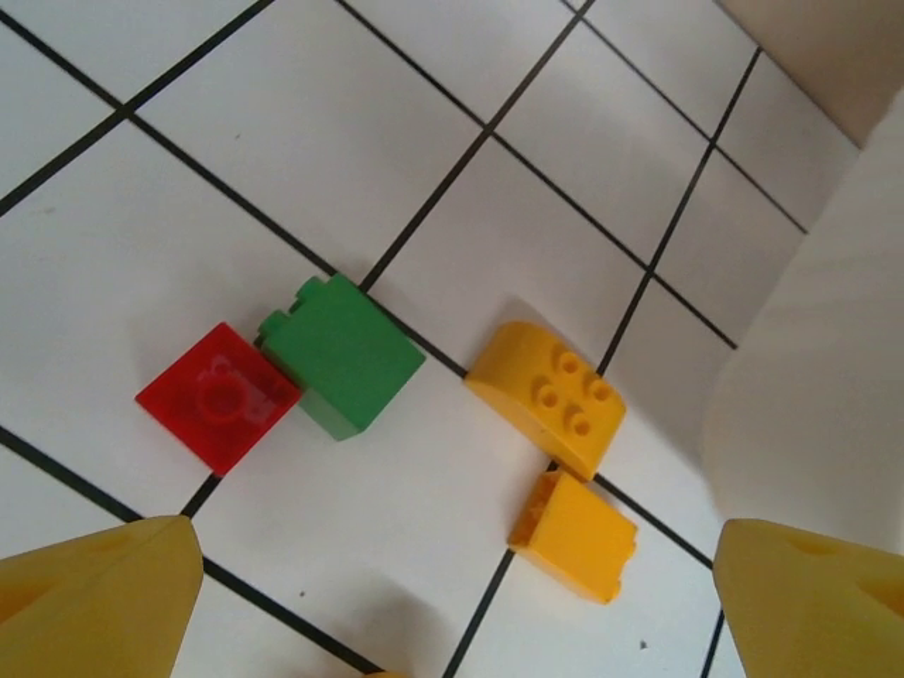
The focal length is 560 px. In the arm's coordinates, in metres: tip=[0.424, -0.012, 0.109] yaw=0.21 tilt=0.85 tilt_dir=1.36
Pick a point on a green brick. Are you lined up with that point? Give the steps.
Green brick: pixel (336, 346)
Going straight down, the gripper lands at: (327, 528)
Error right in the image ≈ -0.007 m
Error up in the image ≈ 0.053 m
Image right, in the arm's axes = (cos(yaw), sin(yaw)) = (cos(0.21), sin(0.21)) = (0.978, 0.208)
Image up, in the arm's axes = (-sin(yaw), cos(yaw)) = (-0.208, 0.978)
Move = error right × image right + error up × image up = -0.007 × (0.978, 0.208) + 0.053 × (-0.208, 0.978) = (-0.018, 0.050) m
New position = tip + move = (0.424, -0.012) + (-0.018, 0.050) = (0.406, 0.038) m
Distance to move = √((-0.018)² + 0.050²) = 0.053 m
Lined up (within 0.02 m)? 0.053 ≥ 0.02, so no
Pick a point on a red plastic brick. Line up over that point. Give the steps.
Red plastic brick: pixel (221, 396)
Going straight down, the gripper lands at: (327, 528)
Error right in the image ≈ -0.037 m
Error up in the image ≈ 0.037 m
Image right, in the arm's axes = (cos(yaw), sin(yaw)) = (cos(0.21), sin(0.21)) = (0.978, 0.208)
Image up, in the arm's axes = (-sin(yaw), cos(yaw)) = (-0.208, 0.978)
Move = error right × image right + error up × image up = -0.037 × (0.978, 0.208) + 0.037 × (-0.208, 0.978) = (-0.044, 0.028) m
New position = tip + move = (0.424, -0.012) + (-0.044, 0.028) = (0.380, 0.016) m
Distance to move = √((-0.044)² + 0.028²) = 0.052 m
Lined up before the move (within 0.02 m)? 0.052 ≥ 0.02, so no
